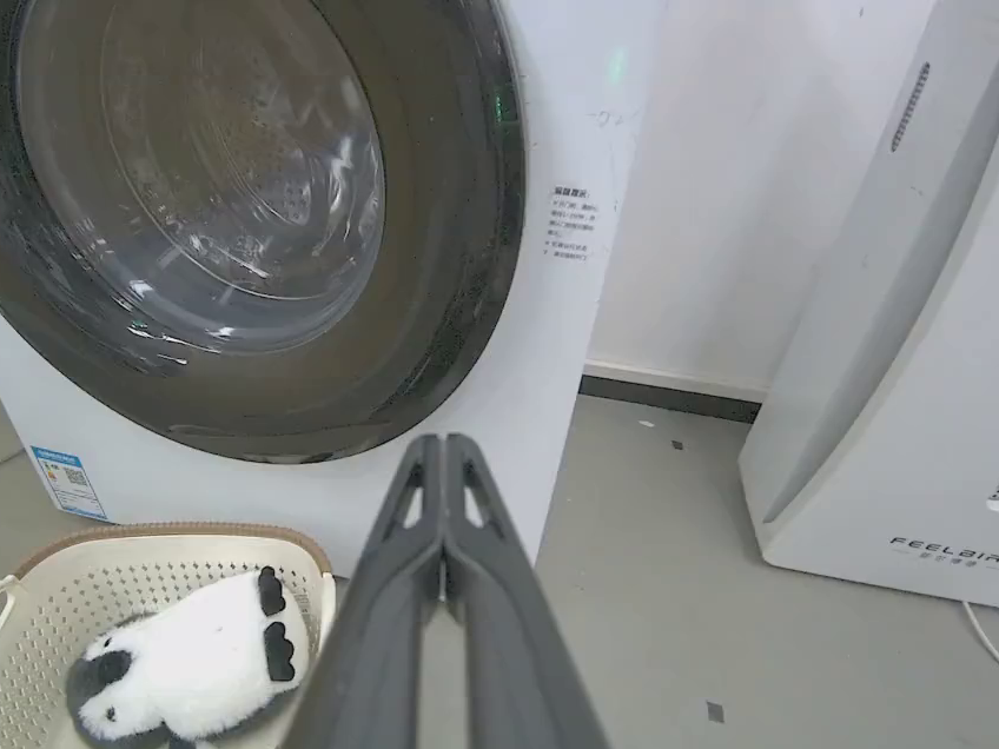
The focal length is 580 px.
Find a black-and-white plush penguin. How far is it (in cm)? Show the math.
Position in the image: (180, 673)
Endpoints: (162, 610), (216, 735)
Size in the image = sqrt((216 - 162)^2 + (735 - 610)^2) = 136 px
Real size ≈ 12.2 cm
Distance from the camera = focal length * real size / size in the image = 580 * 12.2 / 136 = 52.0 cm
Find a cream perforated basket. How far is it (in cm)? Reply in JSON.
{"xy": [107, 575], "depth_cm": 58.4}
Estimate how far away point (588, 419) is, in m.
0.996
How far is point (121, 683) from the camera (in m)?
0.500
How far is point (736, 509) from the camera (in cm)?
84.2
